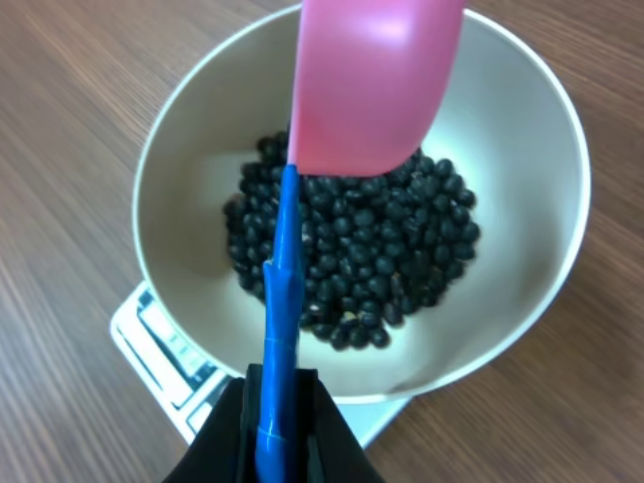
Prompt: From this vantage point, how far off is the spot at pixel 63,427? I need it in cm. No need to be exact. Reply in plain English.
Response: The estimated depth of the spot at pixel 63,427 from the camera is 25 centimeters.

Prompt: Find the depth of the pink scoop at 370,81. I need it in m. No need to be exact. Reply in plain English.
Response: From the viewpoint of this photo, the pink scoop at 370,81 is 0.11 meters away.

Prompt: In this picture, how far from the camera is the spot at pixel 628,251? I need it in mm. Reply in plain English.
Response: From the viewpoint of this photo, the spot at pixel 628,251 is 236 millimeters away.

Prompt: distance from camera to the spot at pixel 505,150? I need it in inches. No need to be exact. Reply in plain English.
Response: The spot at pixel 505,150 has a depth from the camera of 8 inches.

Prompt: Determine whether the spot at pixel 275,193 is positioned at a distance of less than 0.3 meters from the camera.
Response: Yes.

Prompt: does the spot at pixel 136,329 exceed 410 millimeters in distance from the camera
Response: No.

